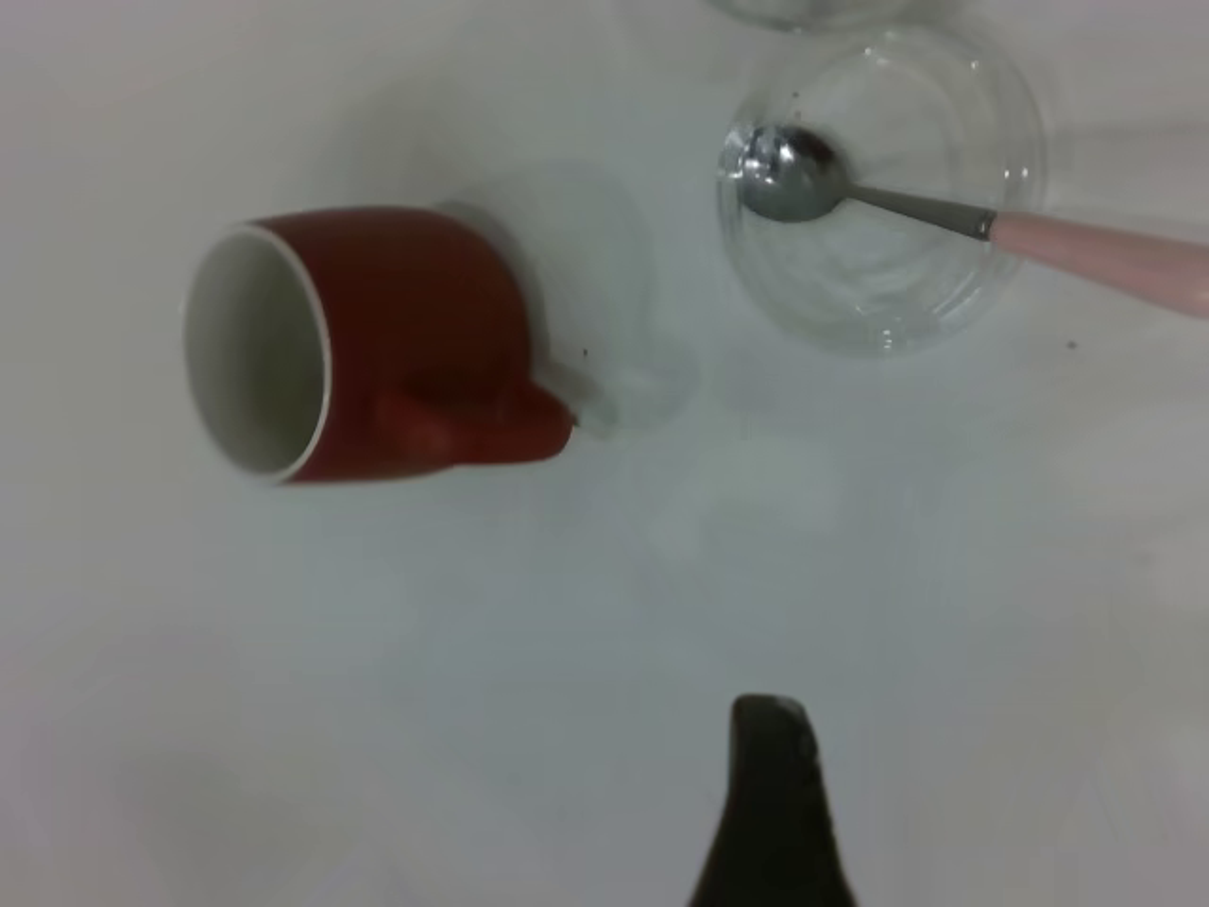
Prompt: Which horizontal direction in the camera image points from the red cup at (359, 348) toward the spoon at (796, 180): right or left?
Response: right

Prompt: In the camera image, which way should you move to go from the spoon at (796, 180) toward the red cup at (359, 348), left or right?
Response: left

